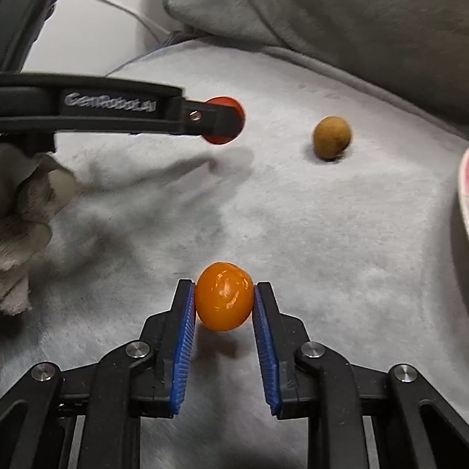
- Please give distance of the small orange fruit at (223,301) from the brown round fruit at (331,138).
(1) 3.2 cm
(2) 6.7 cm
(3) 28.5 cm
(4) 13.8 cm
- 4
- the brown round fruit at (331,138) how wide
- 2.6 cm
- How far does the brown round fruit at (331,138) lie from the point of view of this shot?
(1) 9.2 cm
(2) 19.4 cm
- 2
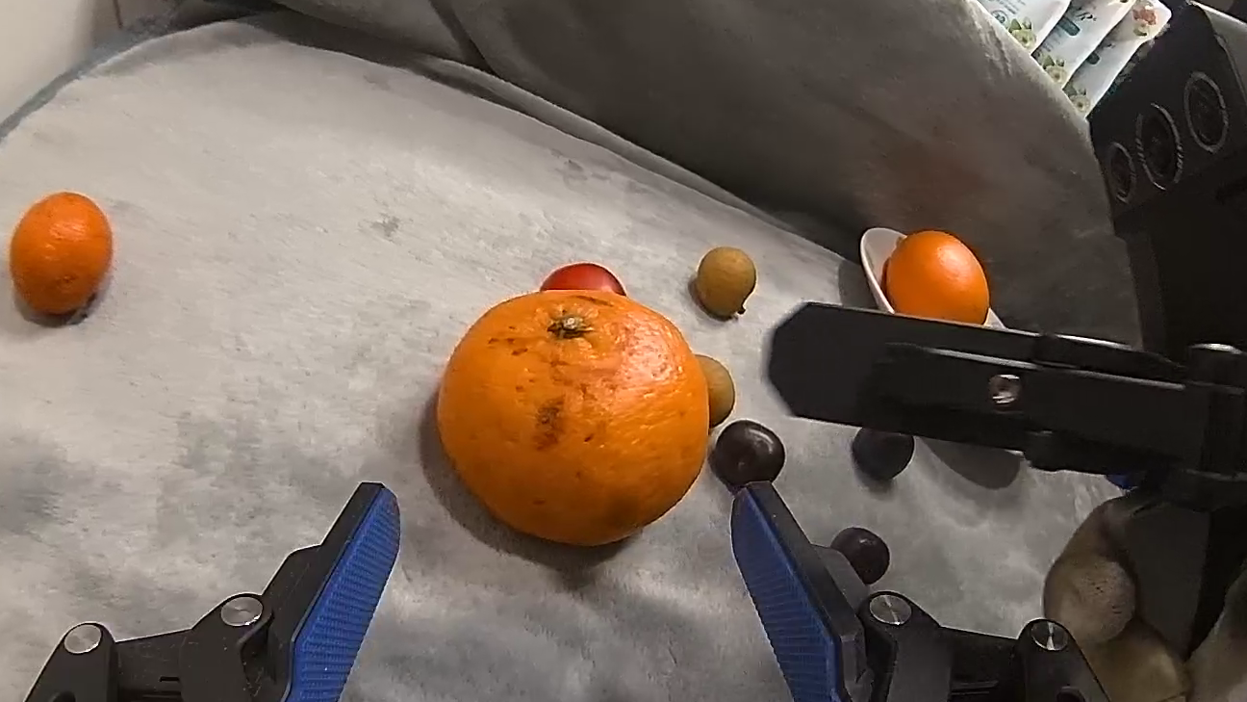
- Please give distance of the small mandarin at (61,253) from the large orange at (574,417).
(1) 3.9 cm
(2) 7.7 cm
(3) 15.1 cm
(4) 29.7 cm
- 3
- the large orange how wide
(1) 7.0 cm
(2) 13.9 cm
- 1
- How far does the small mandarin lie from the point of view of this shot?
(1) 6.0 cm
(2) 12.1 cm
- 2
